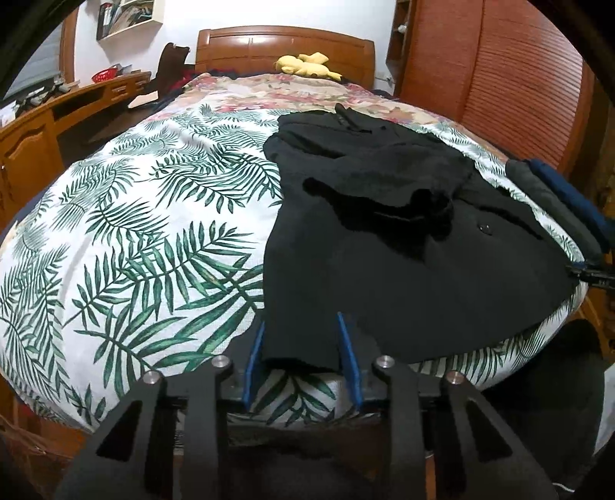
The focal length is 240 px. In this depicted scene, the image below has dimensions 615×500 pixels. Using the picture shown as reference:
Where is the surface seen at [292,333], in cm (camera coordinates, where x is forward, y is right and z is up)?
(10.9, -0.6, -3.7)

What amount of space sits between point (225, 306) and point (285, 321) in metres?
0.041

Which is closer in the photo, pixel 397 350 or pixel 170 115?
pixel 397 350

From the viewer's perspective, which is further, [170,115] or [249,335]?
[170,115]

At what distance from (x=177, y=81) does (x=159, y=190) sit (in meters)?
1.419

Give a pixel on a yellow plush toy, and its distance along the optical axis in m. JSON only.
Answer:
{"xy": [308, 64], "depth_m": 1.328}

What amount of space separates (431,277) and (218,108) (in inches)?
32.47

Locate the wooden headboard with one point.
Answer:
[285, 44]

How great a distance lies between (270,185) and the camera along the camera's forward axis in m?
0.224

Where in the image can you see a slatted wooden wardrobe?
(500, 77)

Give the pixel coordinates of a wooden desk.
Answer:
[58,112]

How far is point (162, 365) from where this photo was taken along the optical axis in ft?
0.335

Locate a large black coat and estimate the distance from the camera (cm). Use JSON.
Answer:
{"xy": [404, 246], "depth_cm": 17.1}

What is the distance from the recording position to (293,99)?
86.7 cm

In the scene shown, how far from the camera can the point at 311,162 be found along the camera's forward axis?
0.841 feet

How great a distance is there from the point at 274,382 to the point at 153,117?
3.063 ft

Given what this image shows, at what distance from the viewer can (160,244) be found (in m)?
0.163

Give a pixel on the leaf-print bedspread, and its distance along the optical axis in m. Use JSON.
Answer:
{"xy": [154, 231], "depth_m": 0.175}

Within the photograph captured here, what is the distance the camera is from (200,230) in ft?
0.574

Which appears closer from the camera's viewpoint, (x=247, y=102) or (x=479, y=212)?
(x=479, y=212)

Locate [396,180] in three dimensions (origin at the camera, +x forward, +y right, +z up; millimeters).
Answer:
(198, 84, 69)

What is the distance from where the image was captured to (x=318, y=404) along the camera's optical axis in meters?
0.112

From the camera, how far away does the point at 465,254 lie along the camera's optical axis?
18.0cm
